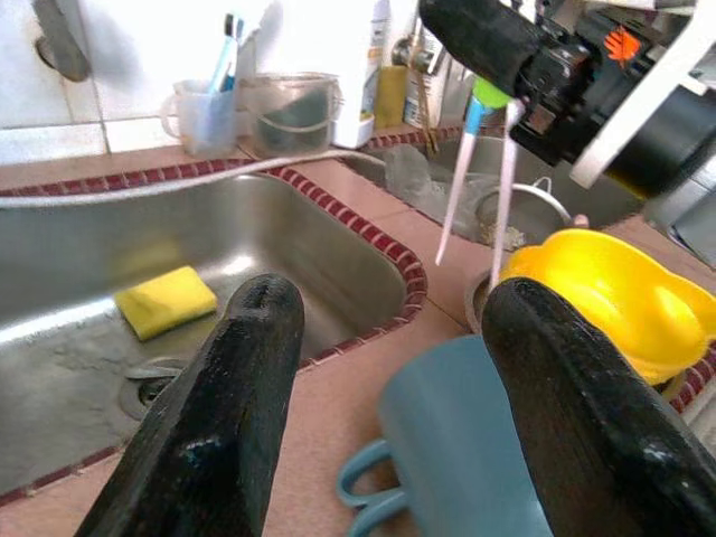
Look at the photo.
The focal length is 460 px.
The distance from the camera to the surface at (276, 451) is 81 mm.
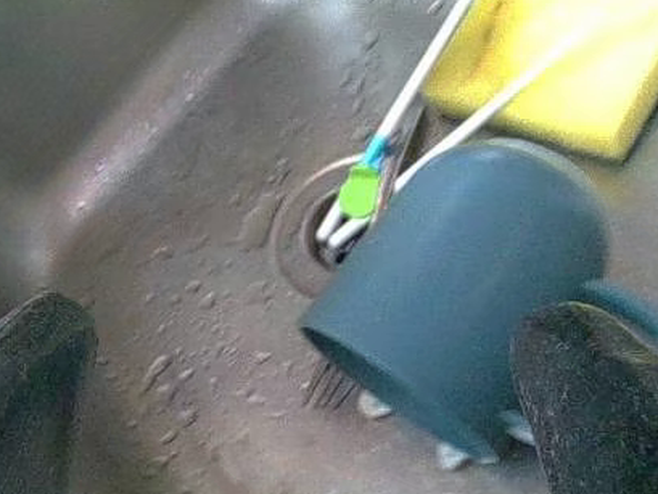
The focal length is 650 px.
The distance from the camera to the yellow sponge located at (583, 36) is 272 mm.
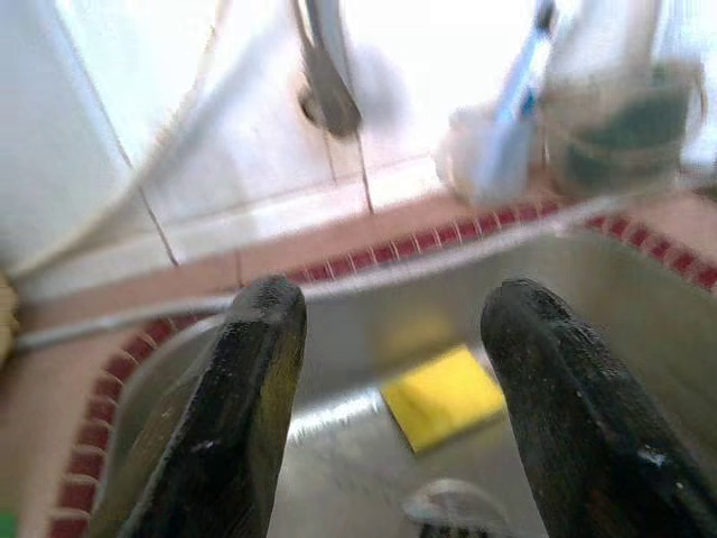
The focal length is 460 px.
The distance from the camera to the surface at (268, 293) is 91 mm.
